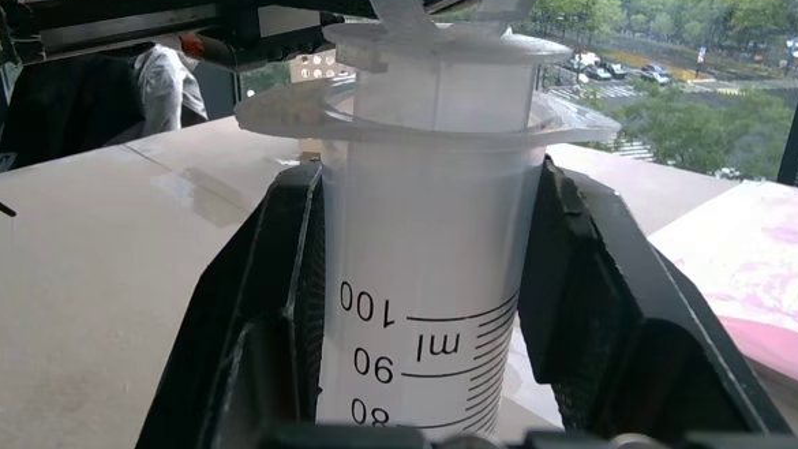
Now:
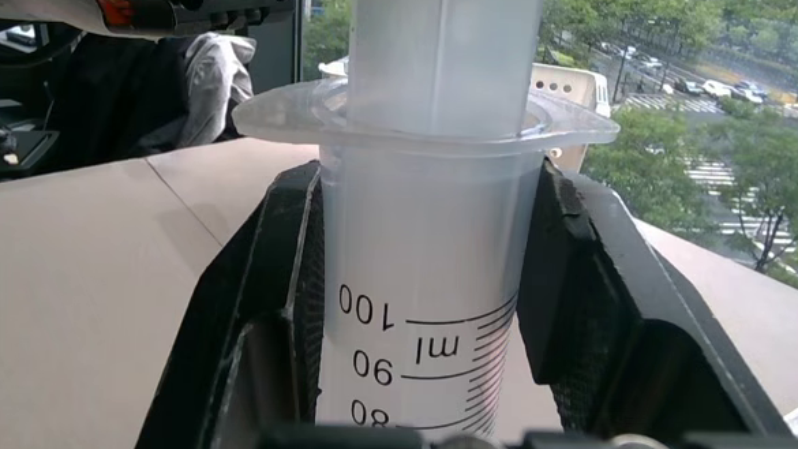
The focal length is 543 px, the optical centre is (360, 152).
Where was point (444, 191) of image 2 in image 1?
moved
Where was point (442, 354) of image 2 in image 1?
moved
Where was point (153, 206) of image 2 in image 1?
[137, 175]
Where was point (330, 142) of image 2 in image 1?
moved
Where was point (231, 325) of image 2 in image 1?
on the gripper
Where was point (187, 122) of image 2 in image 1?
[144, 126]
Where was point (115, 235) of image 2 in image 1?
[108, 195]
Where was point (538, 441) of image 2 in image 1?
on the gripper
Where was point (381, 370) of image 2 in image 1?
moved
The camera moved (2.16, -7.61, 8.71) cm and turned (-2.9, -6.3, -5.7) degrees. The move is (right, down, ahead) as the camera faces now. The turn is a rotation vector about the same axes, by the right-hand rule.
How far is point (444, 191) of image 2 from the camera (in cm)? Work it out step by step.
In image 1: it moved, so can't triangulate
Estimated depth ≈ 7.7 cm
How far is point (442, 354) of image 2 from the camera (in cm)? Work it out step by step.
In image 1: it moved, so can't triangulate
Estimated depth ≈ 8.5 cm
